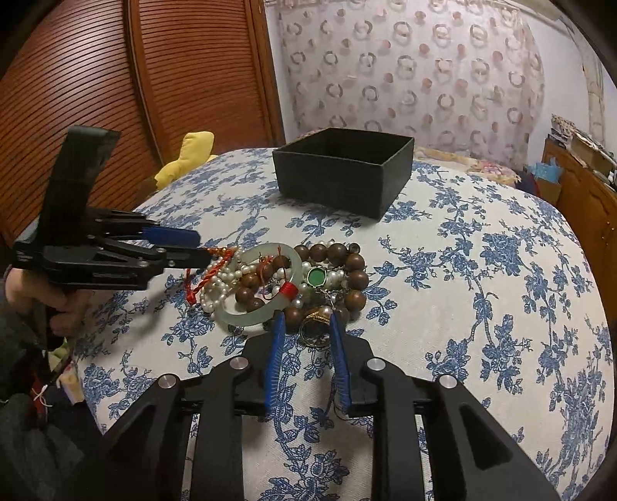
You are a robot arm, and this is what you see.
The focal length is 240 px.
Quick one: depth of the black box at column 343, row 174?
8.3 in.

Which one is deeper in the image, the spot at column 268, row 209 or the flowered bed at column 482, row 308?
The spot at column 268, row 209.

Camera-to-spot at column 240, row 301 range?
6.3 in.

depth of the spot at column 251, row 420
4.2 in.

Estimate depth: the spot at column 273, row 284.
6.7 in.

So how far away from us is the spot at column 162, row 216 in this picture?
11.8 in.

